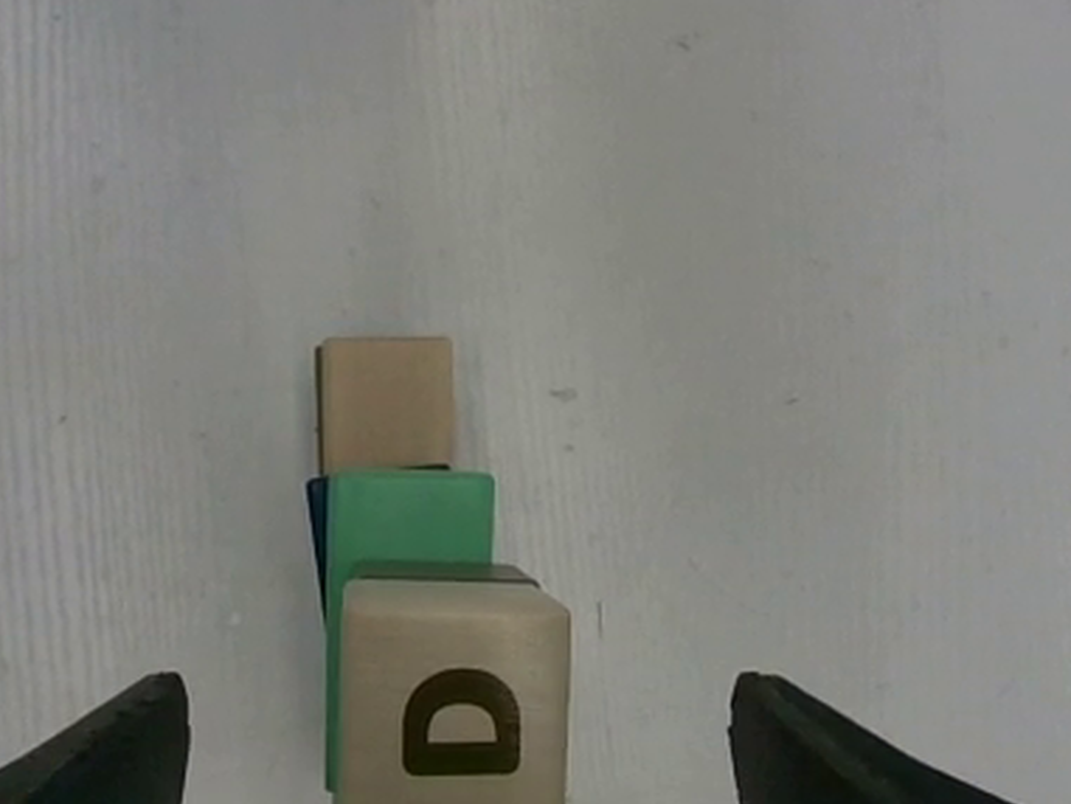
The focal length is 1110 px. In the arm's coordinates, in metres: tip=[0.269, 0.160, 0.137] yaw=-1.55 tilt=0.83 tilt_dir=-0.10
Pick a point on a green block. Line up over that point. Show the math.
Green block: pixel (389, 515)
Going straight down, the gripper lands at: (467, 673)
Offset right in the image ~ -0.008 m
Offset up in the image ~ 0.019 m
Image right, in the arm's axes = (cos(yaw), sin(yaw)) = (cos(-1.55), sin(-1.55)) = (0.021, -1.000)
Image up, in the arm's axes = (-sin(yaw), cos(yaw)) = (1.000, 0.021)
Move = offset right * image right + offset up * image up = -0.008 * (0.021, -1.000) + 0.019 * (1.000, 0.021) = (0.019, 0.008) m
Target = tip + move = (0.269, 0.160) + (0.019, 0.008) = (0.288, 0.168) m
Length of the move = sqrt(0.019**2 + 0.008**2) = 0.021 m
Lined up before moving (within 0.02 m)? 0.021 >= 0.02, so no
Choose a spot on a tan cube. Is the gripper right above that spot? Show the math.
Tan cube: pixel (383, 389)
Going straight down, the gripper lands at: (467, 673)
Offset right in the image ~ -0.007 m
Offset up in the image ~ 0.046 m
Image right, in the arm's axes = (cos(yaw), sin(yaw)) = (cos(-1.55), sin(-1.55)) = (0.021, -1.000)
Image up, in the arm's axes = (-sin(yaw), cos(yaw)) = (1.000, 0.021)
Move = offset right * image right + offset up * image up = -0.007 * (0.021, -1.000) + 0.046 * (1.000, 0.021) = (0.046, 0.008) m
Target = tip + move = (0.269, 0.160) + (0.046, 0.008) = (0.315, 0.168) m
Length of the move = sqrt(0.046**2 + 0.008**2) = 0.047 m
Lined up (within 0.02 m)? 0.047 >= 0.02, so no
